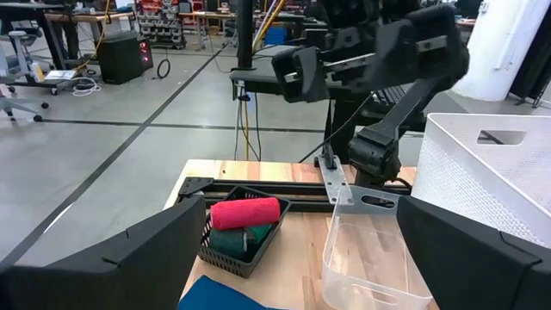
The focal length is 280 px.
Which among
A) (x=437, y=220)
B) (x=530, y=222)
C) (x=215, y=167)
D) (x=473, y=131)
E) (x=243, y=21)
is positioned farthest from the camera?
(x=243, y=21)

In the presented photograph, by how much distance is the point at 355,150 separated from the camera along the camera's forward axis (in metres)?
0.516

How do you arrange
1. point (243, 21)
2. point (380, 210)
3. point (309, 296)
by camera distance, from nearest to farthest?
point (309, 296)
point (380, 210)
point (243, 21)

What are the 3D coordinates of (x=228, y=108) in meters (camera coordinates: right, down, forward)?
(-0.575, -0.565, 3.254)

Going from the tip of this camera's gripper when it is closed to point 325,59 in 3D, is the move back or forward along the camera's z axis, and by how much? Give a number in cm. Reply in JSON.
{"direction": "forward", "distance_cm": 19.9}

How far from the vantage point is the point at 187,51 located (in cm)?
567.9

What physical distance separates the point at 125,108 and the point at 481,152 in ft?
11.562

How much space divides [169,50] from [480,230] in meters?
6.407

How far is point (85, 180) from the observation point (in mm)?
2012

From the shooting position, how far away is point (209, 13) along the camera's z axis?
5502 millimetres

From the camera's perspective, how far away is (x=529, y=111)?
344.6cm

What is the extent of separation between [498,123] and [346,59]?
32.5cm

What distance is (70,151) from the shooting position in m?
2.366

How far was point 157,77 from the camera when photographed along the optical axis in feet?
14.157

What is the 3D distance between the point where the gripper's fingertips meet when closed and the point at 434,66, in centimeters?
23.4

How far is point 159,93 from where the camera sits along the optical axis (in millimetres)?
3717

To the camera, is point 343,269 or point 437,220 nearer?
point 437,220

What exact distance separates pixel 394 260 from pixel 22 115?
3920 mm

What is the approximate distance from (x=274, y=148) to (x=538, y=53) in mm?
3657

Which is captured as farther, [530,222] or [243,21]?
[243,21]

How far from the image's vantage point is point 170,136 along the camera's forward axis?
8.639ft

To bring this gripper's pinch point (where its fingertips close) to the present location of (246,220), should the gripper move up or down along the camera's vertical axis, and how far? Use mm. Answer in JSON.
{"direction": "down", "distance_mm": 77}

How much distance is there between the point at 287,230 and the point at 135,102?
3482 mm

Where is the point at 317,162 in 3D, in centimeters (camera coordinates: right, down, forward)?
(9.8, 1.2, 69.4)

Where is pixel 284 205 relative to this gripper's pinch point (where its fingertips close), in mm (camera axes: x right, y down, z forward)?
(2, 67, 390)

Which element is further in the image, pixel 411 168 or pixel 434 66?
pixel 411 168

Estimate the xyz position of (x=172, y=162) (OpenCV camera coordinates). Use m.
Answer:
(-0.855, 0.040, 2.261)
